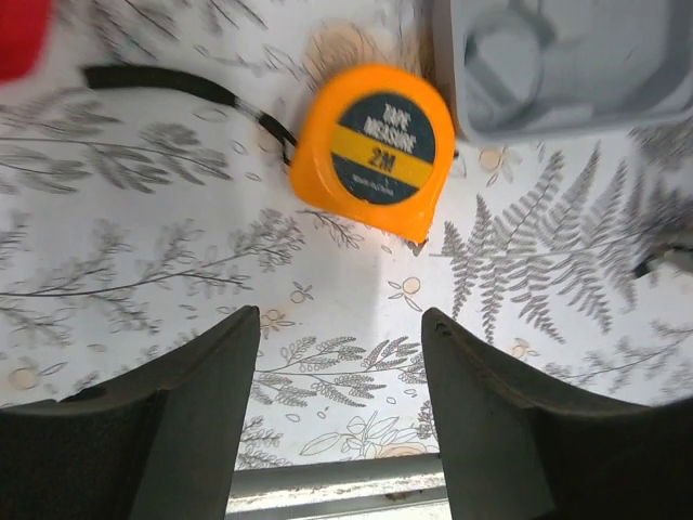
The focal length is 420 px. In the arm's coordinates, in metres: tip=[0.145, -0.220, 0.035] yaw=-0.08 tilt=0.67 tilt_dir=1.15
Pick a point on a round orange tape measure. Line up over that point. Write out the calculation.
Round orange tape measure: pixel (374, 147)
Where the gripper would land: (319, 289)
Offset right in the picture ≈ 0.016 m
Offset up in the picture ≈ 0.058 m
Picture right, in the arm's axes = (cos(yaw), sin(yaw)) = (cos(-0.08), sin(-0.08)) = (0.997, -0.080)
Picture up, in the arm's axes = (-sin(yaw), cos(yaw)) = (0.080, 0.997)
Move = offset right · picture right + offset up · picture up = 0.016 · (0.997, -0.080) + 0.058 · (0.080, 0.997) = (0.021, 0.057) m
Goal = tip + move = (0.145, -0.220) + (0.021, 0.057) = (0.166, -0.163) m
Distance to move = √(0.021² + 0.057²) = 0.061 m
Lined up to begin with (within 0.02 m)? 0.061 ≥ 0.02, so no
